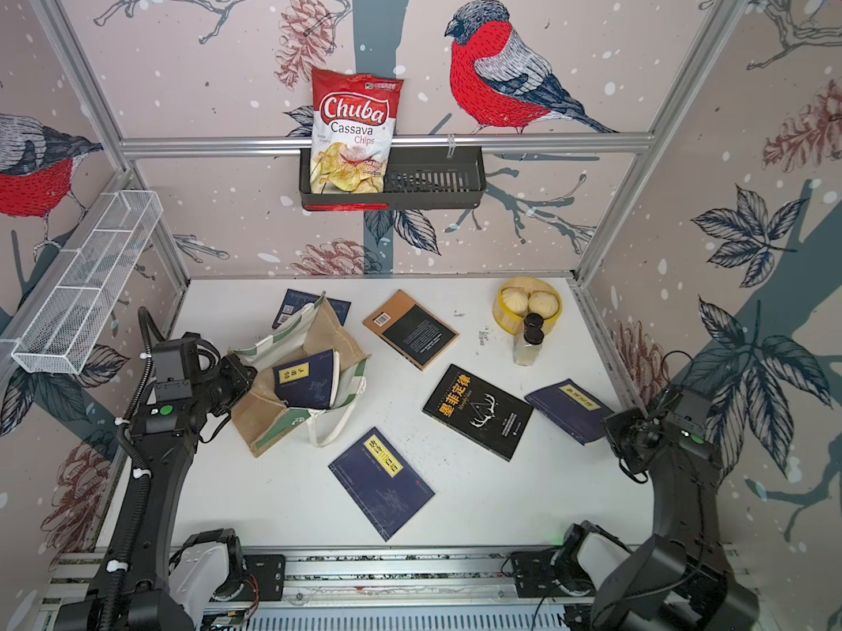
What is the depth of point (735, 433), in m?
0.760
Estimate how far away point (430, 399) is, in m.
0.964
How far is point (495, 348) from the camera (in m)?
1.078
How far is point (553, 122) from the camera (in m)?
0.940
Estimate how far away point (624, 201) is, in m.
1.044
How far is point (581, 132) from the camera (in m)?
0.949
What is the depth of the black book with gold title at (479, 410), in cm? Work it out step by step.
Endpoints: (435, 387), (523, 434)
Physical span ≈ 21.1 cm
Apparent span = √((523 − 435)² + (434 − 387)²) = 100 px
Focal length ≈ 420 px
Depth = focal length × physical span / apparent span = 420 × 21.1 / 100 = 88.6 cm
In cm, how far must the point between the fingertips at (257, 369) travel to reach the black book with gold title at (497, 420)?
53.0
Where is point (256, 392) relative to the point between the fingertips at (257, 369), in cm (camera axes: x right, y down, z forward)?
1.1, 3.5, -4.8
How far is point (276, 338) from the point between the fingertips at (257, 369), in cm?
7.0
